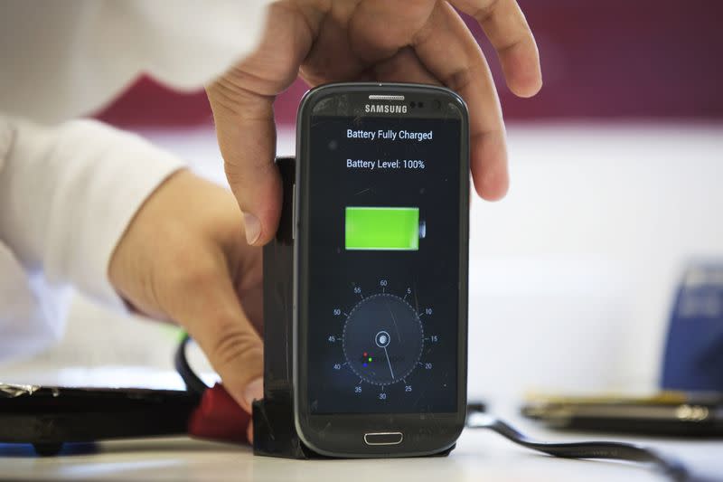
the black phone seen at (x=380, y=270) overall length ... 5 in
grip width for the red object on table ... 1 in
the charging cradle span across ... 3 in
